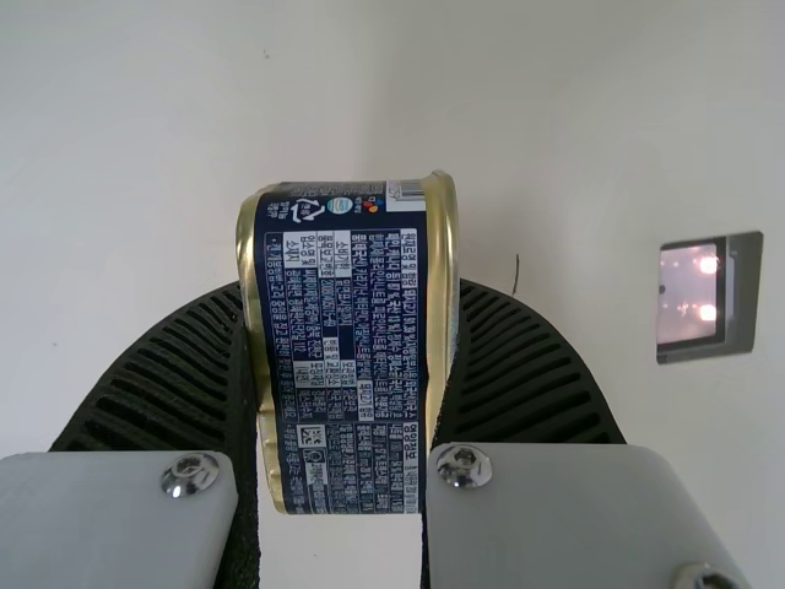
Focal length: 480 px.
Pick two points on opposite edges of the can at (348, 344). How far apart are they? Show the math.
Real size ≈ 7.8 cm
Endpoints: (345, 183), (353, 511)
Apparent size = √((353 − 345)² + (511 − 183)²) = 328 px
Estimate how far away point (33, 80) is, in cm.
18.0
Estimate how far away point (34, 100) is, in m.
0.182
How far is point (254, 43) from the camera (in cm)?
18.5
